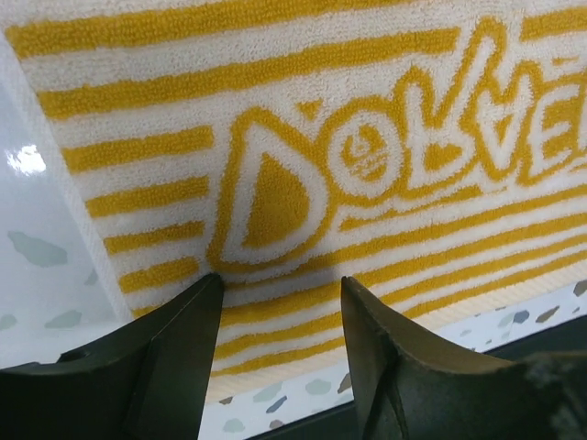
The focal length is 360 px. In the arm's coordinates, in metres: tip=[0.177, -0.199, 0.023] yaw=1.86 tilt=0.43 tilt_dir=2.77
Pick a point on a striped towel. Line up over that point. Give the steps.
Striped towel: pixel (282, 146)
Going straight down, the gripper lands at: (273, 267)
Offset right in the image: about 0.005 m
Offset up in the image: about 0.054 m
Image right, in the arm's axes = (cos(yaw), sin(yaw)) = (cos(1.86), sin(1.86)) = (-0.285, 0.958)
Image up, in the arm's axes = (-sin(yaw), cos(yaw)) = (-0.958, -0.285)
Move = offset right * image right + offset up * image up = 0.005 * (-0.285, 0.958) + 0.054 * (-0.958, -0.285) = (-0.053, -0.011) m
Goal = tip + move = (0.177, -0.199) + (-0.053, -0.011) = (0.124, -0.210) m
Length of the move = sqrt((-0.053)^2 + (-0.011)^2) = 0.054 m
Lined up to begin with (within 0.02 m)? 0.054 >= 0.02, so no
